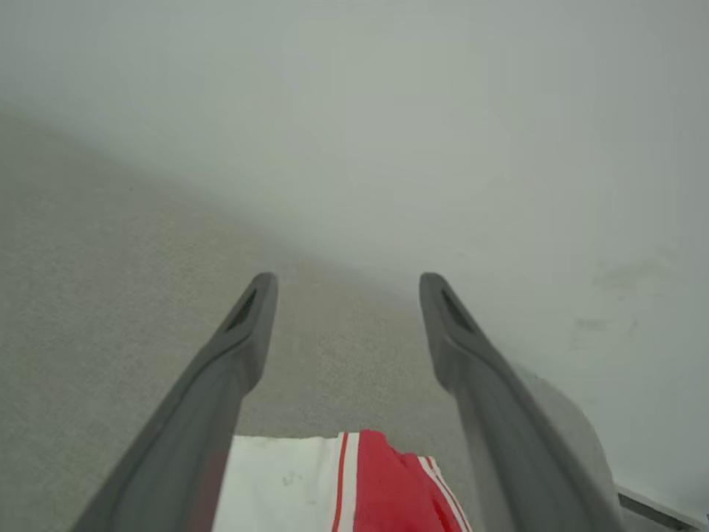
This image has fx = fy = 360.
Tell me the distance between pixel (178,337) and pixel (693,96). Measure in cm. 58.3 centimeters
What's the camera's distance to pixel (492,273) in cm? 55.9 centimeters
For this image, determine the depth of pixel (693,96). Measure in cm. 38.2 centimeters
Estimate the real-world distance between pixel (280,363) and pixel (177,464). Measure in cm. 27.4 centimeters
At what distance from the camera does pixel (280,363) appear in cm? 32.4 centimeters
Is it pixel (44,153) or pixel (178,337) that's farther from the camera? pixel (44,153)
